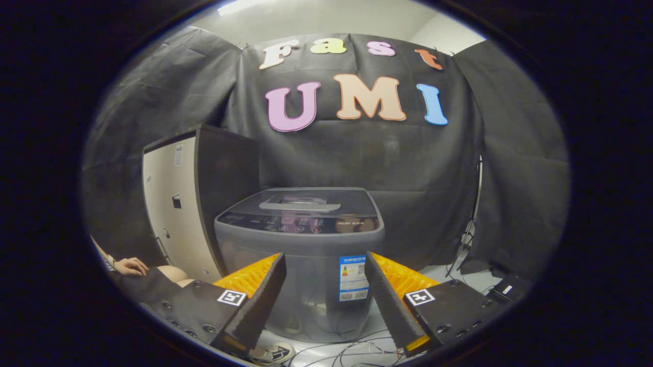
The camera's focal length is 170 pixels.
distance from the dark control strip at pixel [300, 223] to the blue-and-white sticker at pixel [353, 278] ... 6in
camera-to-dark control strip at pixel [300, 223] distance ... 12in
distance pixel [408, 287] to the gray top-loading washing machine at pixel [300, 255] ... 8in
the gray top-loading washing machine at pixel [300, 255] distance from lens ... 10in
